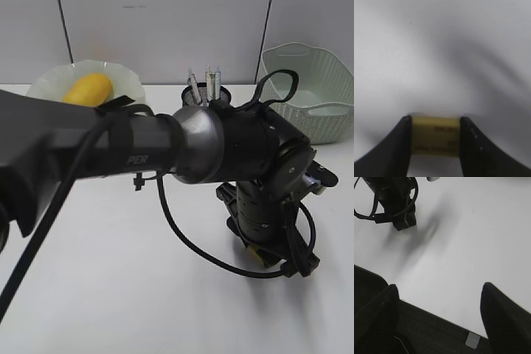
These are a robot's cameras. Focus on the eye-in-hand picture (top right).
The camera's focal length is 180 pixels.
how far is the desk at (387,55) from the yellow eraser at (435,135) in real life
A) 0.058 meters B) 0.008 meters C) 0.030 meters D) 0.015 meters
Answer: A)
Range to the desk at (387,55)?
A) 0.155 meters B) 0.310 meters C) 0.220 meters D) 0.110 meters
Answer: D)
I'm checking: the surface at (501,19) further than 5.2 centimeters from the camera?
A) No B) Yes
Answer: B)
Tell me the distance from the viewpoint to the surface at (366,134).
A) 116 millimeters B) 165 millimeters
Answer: A)
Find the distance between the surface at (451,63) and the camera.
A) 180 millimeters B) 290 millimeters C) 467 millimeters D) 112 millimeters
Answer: D)
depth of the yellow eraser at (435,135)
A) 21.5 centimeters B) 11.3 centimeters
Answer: B)
